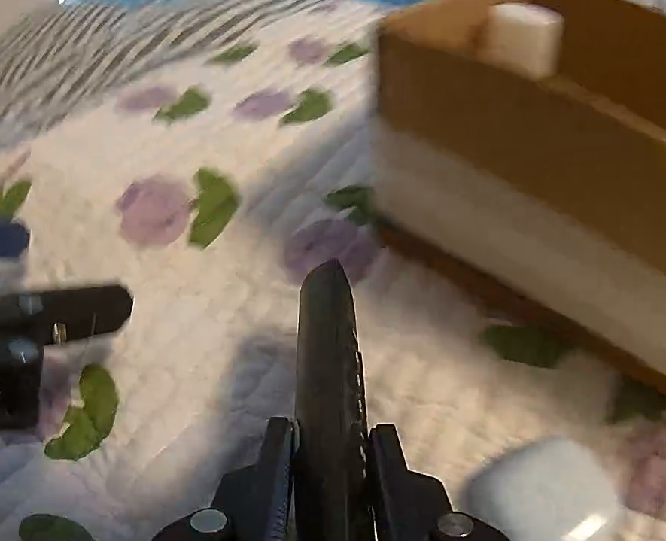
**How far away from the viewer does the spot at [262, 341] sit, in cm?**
19.8 cm

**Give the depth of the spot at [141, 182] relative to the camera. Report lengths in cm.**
25.3 cm

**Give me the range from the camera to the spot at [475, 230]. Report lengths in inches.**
6.8 in

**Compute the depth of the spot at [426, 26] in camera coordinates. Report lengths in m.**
0.167 m

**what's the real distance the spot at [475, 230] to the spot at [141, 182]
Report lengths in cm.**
18.8 cm

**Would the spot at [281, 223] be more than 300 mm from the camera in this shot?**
no

